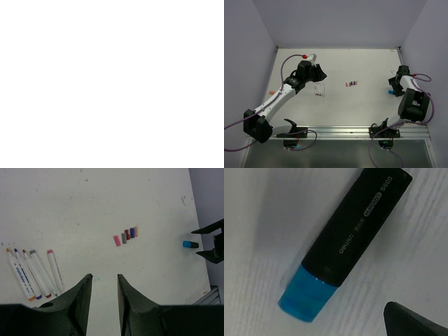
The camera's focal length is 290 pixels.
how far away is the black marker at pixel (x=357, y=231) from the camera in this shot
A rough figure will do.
16cm
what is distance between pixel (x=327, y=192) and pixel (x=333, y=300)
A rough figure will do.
7cm
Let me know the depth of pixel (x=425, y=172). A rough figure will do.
16cm
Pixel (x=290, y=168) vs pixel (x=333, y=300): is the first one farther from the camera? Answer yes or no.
no
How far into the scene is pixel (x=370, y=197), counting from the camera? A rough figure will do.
15cm
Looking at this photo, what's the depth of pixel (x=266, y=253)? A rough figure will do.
18cm
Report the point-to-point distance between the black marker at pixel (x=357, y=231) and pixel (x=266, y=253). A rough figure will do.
6cm
